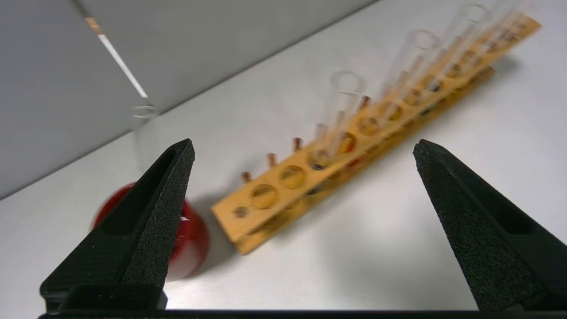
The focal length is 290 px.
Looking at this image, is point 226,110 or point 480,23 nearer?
point 226,110

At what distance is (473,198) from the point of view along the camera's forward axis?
0.08 metres

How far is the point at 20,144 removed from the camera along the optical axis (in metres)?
0.30

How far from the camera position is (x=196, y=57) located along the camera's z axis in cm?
35.3

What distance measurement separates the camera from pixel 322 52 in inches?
17.12

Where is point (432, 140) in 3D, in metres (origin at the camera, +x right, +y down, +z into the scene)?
(0.192, -0.021, 0.360)

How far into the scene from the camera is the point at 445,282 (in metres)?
0.28

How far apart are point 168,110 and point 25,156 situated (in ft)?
0.54

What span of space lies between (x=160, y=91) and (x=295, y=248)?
25.4 centimetres

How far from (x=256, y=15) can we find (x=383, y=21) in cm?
22.7

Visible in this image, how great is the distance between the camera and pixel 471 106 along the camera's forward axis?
0.38 meters

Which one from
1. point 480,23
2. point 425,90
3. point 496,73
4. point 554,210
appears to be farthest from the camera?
point 480,23

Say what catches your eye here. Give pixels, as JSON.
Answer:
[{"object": "empty clear tube", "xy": [142, 133]}]

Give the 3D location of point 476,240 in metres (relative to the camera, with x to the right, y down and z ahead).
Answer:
(0.057, 0.024, 0.082)

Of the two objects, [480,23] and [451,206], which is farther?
[480,23]

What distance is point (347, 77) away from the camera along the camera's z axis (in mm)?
411

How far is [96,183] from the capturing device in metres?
0.35

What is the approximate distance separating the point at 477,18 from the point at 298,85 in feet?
1.05
